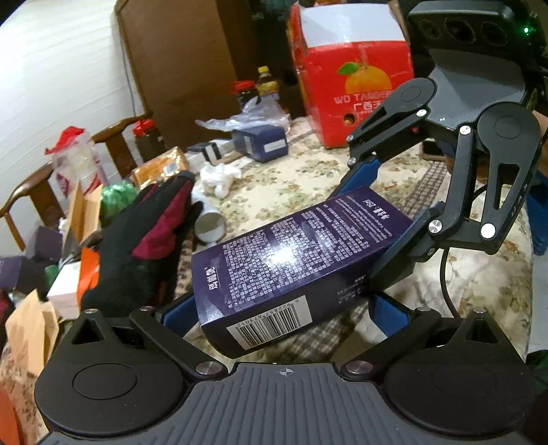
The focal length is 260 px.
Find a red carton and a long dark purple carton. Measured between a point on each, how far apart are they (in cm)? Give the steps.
Red carton: pixel (351, 53), depth ≈ 34.3 cm
Long dark purple carton: pixel (280, 278), depth ≈ 11.8 cm
Offset in the image plane ≈ 34.1 cm
Depth offset = 34.3 - 11.8 = 22.5 cm
Straight-line distance = √(offset in the image plane² + depth offset²) = √(34.1² + 22.5²) = 40.9 cm
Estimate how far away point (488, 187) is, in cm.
8.7
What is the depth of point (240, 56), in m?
0.772
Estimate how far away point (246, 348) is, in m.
0.123
